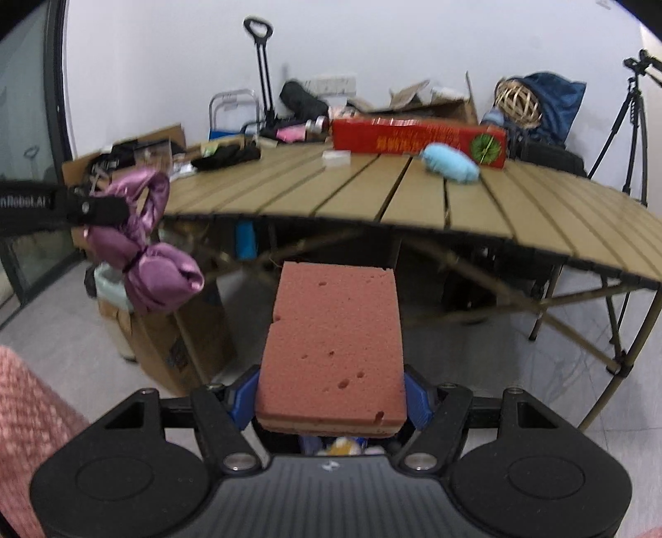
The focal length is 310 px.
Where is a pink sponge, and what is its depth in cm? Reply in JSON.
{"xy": [332, 374], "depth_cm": 13.0}
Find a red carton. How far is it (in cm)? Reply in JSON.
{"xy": [359, 135], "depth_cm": 52.4}
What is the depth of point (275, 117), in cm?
102.3
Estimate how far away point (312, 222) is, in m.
0.268
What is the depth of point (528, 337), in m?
0.803
